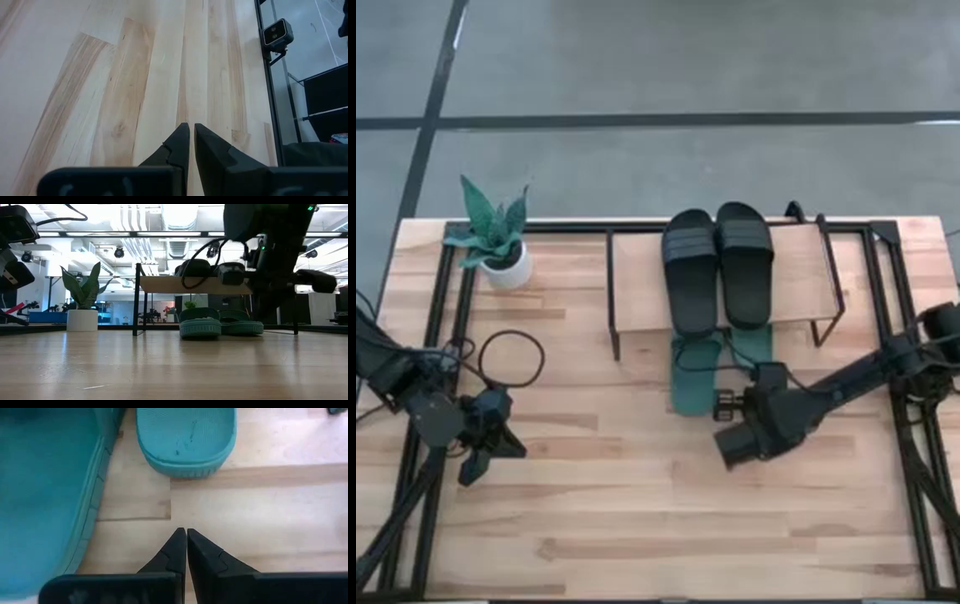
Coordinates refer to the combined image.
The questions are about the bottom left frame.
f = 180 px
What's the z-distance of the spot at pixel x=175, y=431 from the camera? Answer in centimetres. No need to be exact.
Close to 14 centimeters.
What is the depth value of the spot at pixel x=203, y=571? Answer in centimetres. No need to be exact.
Close to 7 centimeters.
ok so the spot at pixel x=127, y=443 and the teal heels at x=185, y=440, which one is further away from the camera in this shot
That's the spot at pixel x=127, y=443.
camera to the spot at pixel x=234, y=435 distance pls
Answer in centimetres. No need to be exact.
The camera is 14 centimeters from the spot at pixel x=234, y=435.
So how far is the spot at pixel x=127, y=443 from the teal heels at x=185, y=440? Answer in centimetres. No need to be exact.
6 centimeters or so.
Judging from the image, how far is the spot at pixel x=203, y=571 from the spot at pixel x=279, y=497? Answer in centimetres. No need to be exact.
12 centimeters
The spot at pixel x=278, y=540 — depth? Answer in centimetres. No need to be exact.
Somewhere near 15 centimeters.
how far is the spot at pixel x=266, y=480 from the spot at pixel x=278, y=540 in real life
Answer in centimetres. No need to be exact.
My estimate is 5 centimeters.
